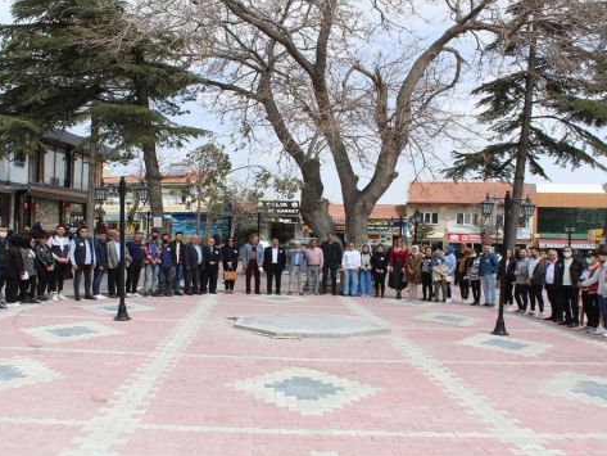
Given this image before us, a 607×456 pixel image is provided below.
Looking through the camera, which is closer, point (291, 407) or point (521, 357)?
point (291, 407)

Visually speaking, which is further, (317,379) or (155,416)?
(317,379)

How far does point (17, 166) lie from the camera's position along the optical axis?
33547mm

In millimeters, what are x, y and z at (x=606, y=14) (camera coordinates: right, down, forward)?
(8589, -6041, 17679)

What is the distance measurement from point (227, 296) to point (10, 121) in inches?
395

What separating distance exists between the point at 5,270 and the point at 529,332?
10753 millimetres

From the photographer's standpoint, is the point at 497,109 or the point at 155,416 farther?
the point at 497,109

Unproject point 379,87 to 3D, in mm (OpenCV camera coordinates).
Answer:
(2548, -4709, 20931)

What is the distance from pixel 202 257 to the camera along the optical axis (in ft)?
58.5

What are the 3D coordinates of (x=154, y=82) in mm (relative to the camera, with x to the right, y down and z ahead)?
(-5502, -5356, 22904)

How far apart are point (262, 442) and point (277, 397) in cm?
146

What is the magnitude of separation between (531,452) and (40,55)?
2242 cm

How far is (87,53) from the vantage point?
2194 cm

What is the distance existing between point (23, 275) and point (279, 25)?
11.7 metres

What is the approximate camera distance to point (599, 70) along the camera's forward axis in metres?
19.7

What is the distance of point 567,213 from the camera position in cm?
6075

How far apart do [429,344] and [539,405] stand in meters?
3.64

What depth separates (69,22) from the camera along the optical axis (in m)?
22.7

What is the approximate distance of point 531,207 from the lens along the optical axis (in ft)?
87.6

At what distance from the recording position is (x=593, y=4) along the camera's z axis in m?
17.9

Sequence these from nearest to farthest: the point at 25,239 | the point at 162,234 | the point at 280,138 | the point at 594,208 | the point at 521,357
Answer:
the point at 521,357, the point at 25,239, the point at 162,234, the point at 280,138, the point at 594,208

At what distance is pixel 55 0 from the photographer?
75.2ft

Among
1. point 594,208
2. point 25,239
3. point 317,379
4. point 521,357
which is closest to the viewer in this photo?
point 317,379
